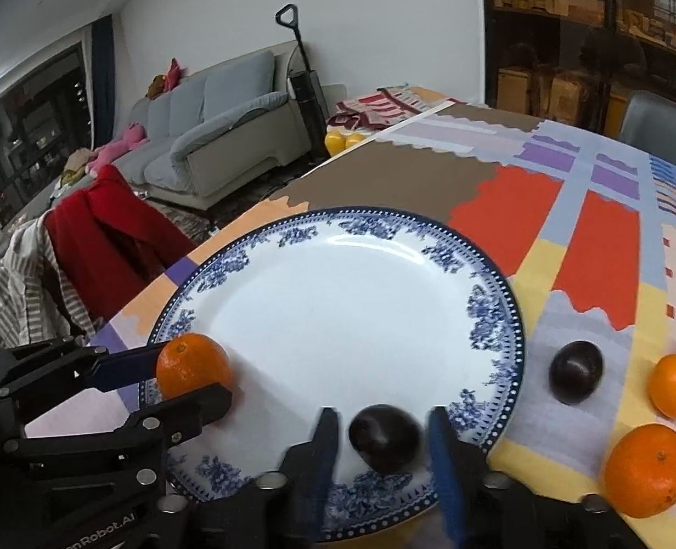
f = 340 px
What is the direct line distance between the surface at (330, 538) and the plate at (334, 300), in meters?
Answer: 0.13 m
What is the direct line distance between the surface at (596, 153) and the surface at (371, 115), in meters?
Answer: 1.03 m
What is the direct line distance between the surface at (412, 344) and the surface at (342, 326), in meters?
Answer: 0.04 m
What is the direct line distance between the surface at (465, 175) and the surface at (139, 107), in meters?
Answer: 4.20 m
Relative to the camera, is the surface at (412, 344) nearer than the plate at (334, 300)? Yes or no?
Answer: yes
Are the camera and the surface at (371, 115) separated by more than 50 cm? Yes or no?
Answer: yes
